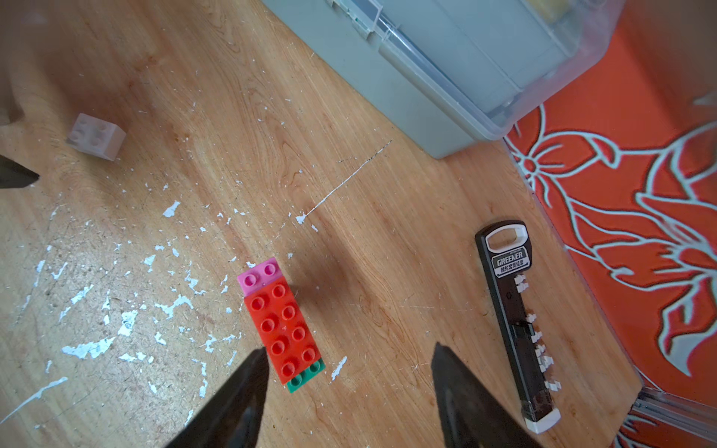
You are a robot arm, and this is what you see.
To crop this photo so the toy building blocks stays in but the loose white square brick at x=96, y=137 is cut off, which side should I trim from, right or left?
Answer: Left.
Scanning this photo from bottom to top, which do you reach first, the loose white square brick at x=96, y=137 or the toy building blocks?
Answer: The toy building blocks.
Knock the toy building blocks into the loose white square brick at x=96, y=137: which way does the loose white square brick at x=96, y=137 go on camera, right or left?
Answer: Left.
